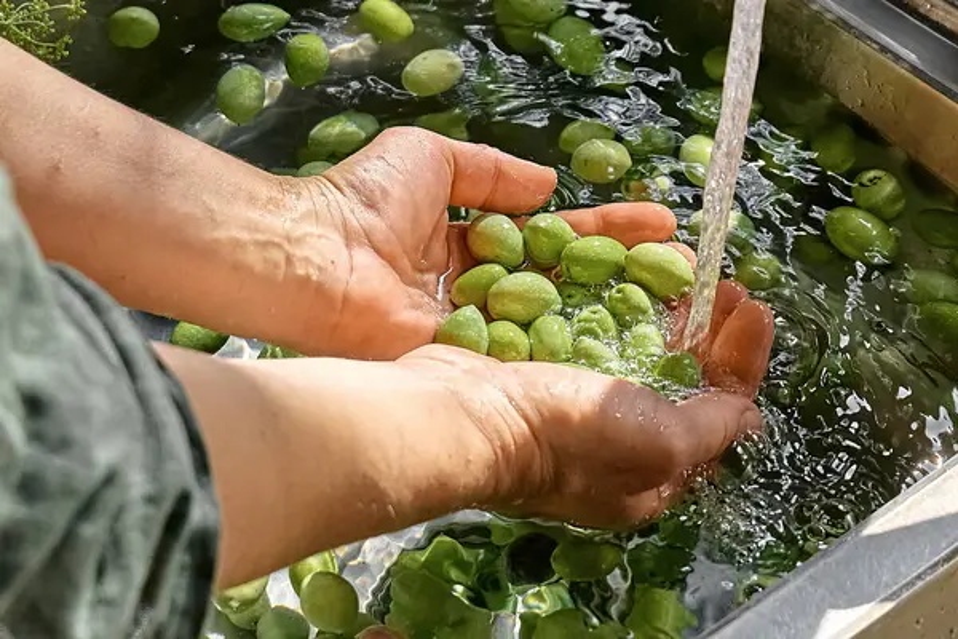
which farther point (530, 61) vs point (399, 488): point (530, 61)
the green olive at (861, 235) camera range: 56.4 cm
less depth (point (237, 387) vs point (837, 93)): point (237, 387)
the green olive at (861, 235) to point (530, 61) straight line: 16.3 cm
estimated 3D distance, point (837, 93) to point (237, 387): 30.0 cm
